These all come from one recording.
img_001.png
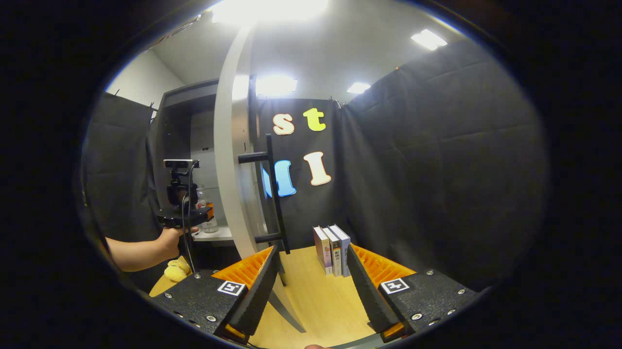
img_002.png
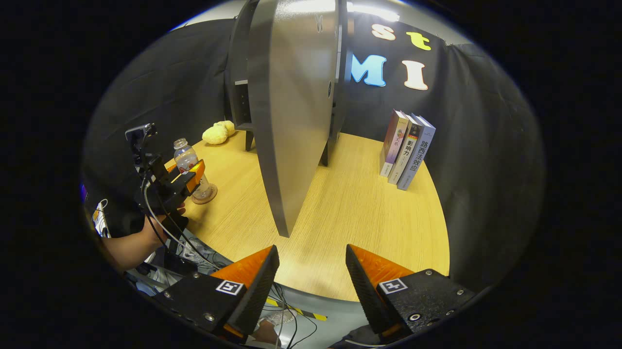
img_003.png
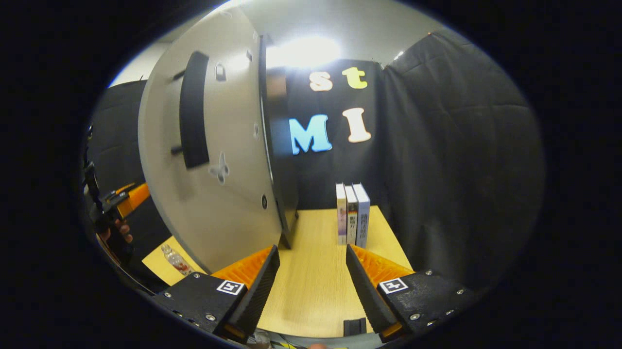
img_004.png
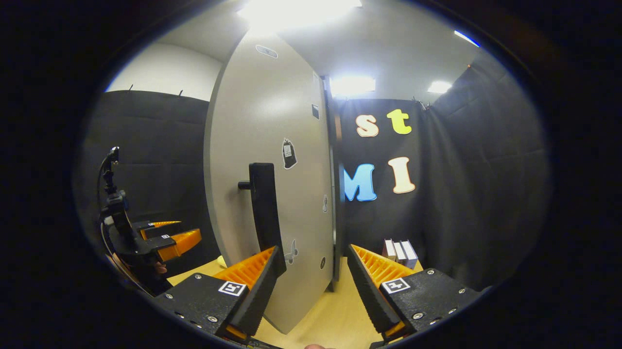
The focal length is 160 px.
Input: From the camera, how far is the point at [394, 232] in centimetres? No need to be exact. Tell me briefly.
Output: I'd estimate 87 centimeters.
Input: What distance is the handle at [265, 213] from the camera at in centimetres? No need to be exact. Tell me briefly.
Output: Approximately 15 centimeters.
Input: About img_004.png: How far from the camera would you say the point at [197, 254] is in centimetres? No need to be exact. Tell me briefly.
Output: 67 centimeters from the camera.
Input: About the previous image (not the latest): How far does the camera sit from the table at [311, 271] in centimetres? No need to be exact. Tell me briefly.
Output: Estimated at 41 centimeters.
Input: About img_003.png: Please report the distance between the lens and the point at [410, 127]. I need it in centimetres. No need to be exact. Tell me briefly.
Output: The point at [410, 127] sits about 76 centimeters away.
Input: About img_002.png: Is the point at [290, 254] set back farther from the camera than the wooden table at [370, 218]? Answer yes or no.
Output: no
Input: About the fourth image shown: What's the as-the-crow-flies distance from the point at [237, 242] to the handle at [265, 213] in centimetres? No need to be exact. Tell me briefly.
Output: Around 5 centimeters, point to point.
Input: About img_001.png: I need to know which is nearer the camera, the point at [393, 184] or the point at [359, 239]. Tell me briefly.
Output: That's the point at [393, 184].
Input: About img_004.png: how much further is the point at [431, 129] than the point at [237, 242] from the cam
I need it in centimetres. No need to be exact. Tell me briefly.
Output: That's about 77 centimeters.
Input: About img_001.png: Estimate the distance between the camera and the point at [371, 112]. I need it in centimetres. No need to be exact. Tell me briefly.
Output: I'd estimate 105 centimeters.
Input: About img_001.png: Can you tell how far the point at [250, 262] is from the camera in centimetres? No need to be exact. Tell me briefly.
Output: That's 10 centimeters.
